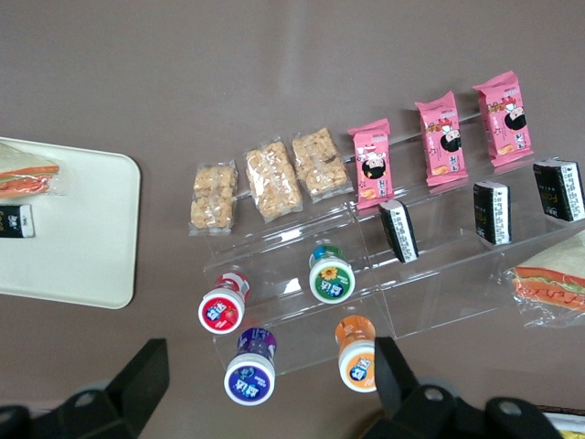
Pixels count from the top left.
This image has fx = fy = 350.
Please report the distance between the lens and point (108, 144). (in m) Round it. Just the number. 0.56
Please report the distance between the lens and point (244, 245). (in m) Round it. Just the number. 0.59
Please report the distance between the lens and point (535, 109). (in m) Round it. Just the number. 0.55
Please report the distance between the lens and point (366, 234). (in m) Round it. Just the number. 0.58
